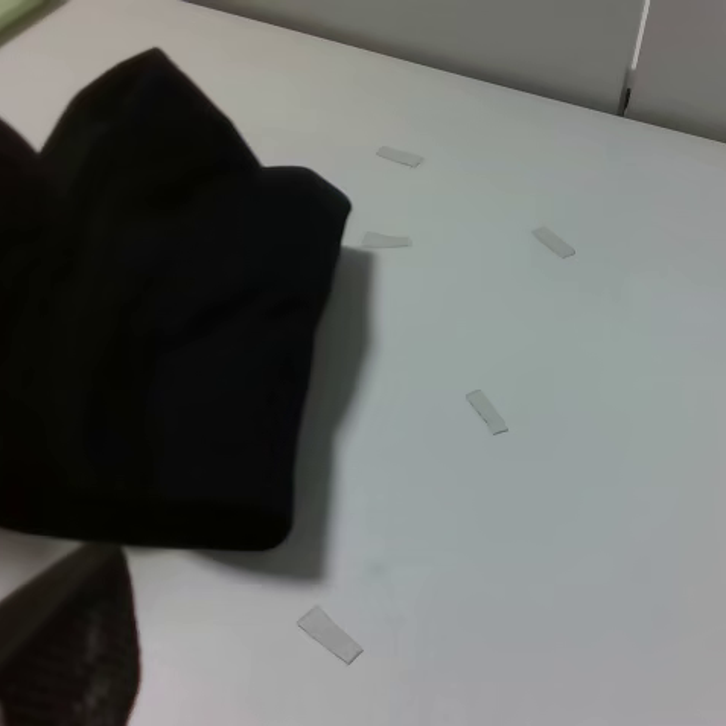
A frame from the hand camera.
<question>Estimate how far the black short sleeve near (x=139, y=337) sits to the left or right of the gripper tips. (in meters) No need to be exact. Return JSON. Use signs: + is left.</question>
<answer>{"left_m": 0.14}</answer>
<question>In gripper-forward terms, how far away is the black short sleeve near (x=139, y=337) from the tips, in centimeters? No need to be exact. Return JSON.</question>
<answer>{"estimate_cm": 32}</answer>
